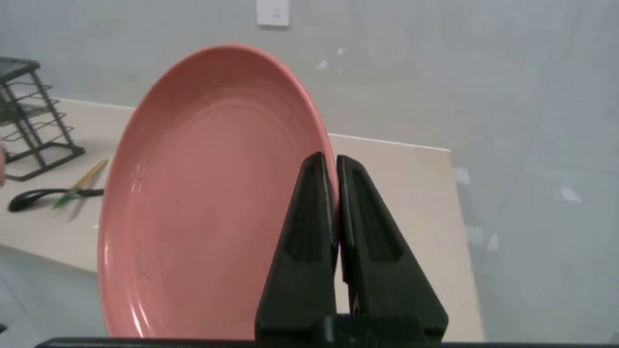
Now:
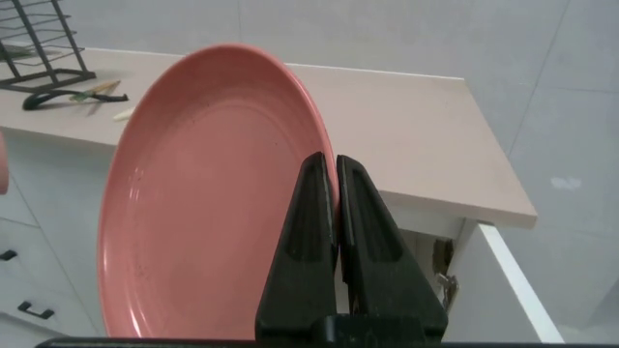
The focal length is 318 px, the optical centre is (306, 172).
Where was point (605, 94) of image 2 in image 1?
[591, 168]
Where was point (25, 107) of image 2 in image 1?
[11, 209]
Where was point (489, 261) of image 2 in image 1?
out of view
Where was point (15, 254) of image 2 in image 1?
[5, 328]
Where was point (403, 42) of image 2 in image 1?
[389, 111]
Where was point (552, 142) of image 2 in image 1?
[540, 209]
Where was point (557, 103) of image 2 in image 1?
[544, 174]
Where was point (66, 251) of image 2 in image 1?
[55, 333]
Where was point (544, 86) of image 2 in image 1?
[530, 158]
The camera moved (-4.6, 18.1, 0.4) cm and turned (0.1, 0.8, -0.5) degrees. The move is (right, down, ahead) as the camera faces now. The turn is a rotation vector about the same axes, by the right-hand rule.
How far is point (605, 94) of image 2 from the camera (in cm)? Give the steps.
Match in image 1: (591, 168)
Lens distortion: small
Corrected for the turn = (591, 168) rotated by (-0.1, -0.8, 0.5) degrees = (583, 171)
Shift in y = 171 - 94 = 77 px
Pixels from centre = 171 - 172 = -1 px
Depth = (focal length * move down - pixels from centre * move ahead) / shift = (318 * 18.1 - (-1) * 0.4) / 77 = (5755.8 - (-0.4)) / 77 = 5756.2 / 77 = 74.8 cm
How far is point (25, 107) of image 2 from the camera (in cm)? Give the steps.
Match in image 1: (11, 209)
Lens distortion: small
Corrected for the turn = (11, 209) rotated by (-0.1, -0.8, 0.5) degrees = (2, 207)
Shift in y = 207 - 107 = 100 px
Pixels from centre = 207 - 172 = 35 px
Depth = (focal length * move down - pixels from centre * move ahead) / shift = (318 * 18.1 - 35 * 0.4) / 100 = (5755.8 - 14) / 100 = 5741.8 / 100 = 57.4 cm
